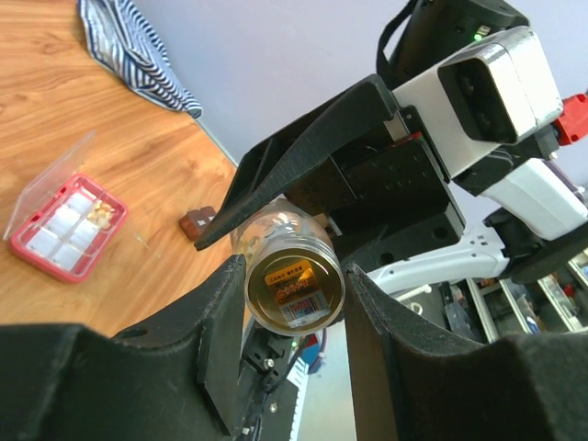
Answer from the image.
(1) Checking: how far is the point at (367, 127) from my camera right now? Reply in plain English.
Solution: Estimated at 17.4 cm.
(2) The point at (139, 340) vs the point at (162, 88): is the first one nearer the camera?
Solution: Yes.
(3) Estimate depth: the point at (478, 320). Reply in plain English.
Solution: Roughly 399.1 cm.
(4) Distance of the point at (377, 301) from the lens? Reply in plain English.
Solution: Roughly 9.8 cm.
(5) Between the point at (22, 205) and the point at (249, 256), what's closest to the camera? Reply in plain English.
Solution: It looks like the point at (249, 256) is nearer.
